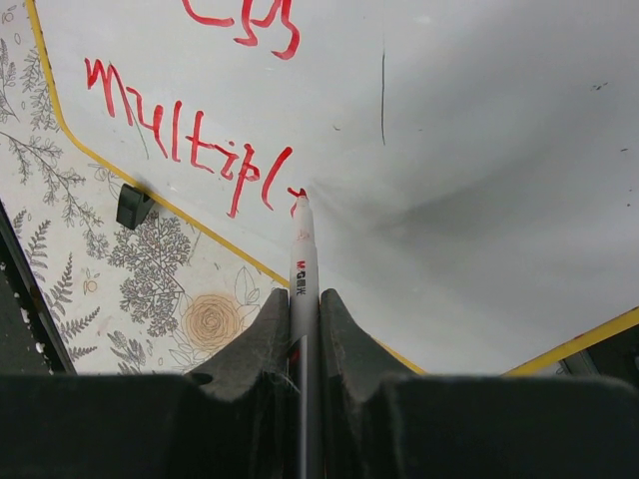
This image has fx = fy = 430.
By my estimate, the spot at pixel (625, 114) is 0.124 meters from the camera.
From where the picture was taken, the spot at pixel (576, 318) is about 0.176 meters away.
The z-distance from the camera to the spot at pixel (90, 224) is 0.298 meters.
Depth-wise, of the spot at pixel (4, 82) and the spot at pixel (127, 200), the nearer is the spot at pixel (127, 200).
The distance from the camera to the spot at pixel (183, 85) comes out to 0.198 meters.
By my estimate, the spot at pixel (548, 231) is 0.160 meters from the camera.
